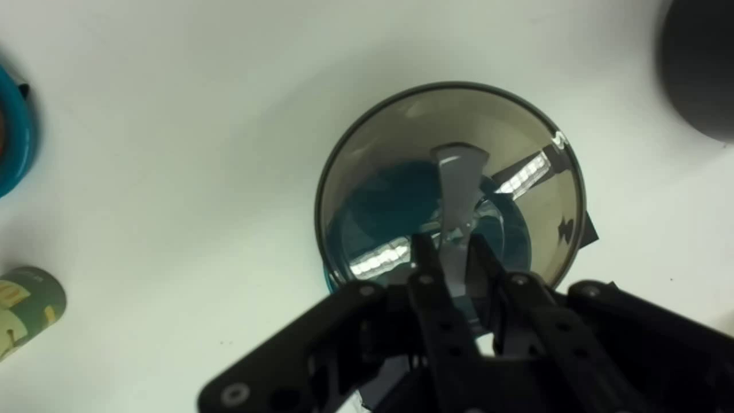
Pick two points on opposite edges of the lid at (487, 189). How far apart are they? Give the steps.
Actual span ≈ 11.5 cm
Opposite edges: (318, 189), (584, 189)
Span in pixels = 584 − 318 = 266 px
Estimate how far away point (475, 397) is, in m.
0.075
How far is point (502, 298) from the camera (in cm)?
12.2
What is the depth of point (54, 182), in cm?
25.4
